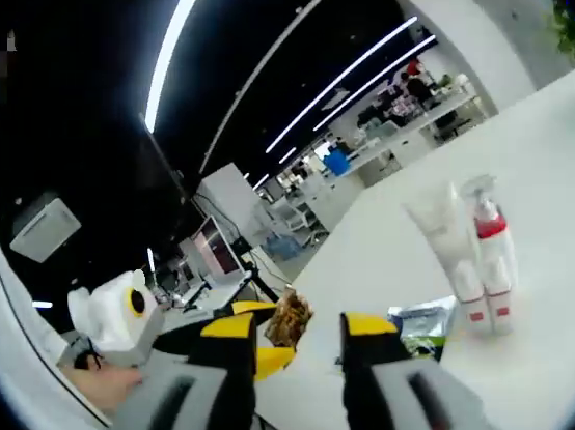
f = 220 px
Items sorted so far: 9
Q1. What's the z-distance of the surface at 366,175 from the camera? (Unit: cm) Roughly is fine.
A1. Approx. 324 centimeters.

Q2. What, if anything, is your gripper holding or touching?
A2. A small brown, rough-looking object

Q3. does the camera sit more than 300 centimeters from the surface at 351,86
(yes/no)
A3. Yes.

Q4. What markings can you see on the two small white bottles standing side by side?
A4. Each one has a small red mark near its lower end.

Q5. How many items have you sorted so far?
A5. I have sorted 9 items so far.

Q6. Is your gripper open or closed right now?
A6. My gripper is open, with a gap between its yellow-tipped fingers.

